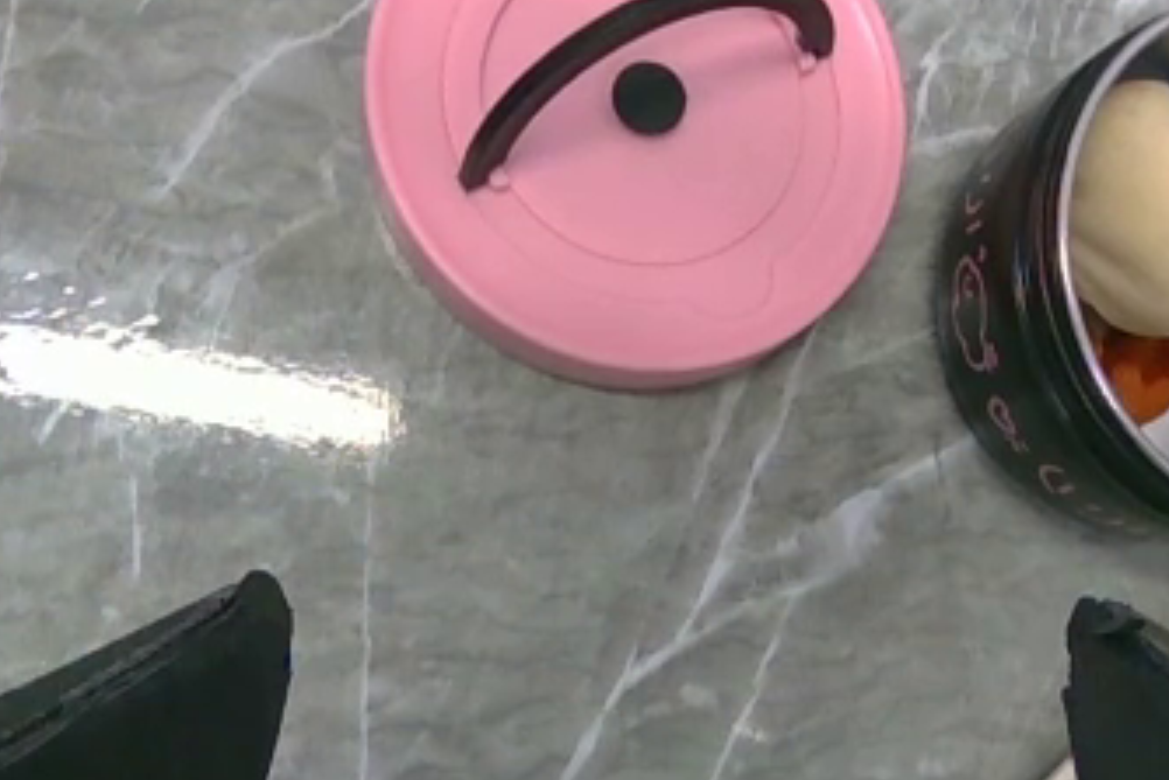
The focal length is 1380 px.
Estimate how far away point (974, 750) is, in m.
0.328
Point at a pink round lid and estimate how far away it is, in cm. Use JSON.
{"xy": [642, 204], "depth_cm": 30.0}
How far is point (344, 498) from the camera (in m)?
0.294
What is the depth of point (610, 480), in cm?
31.0
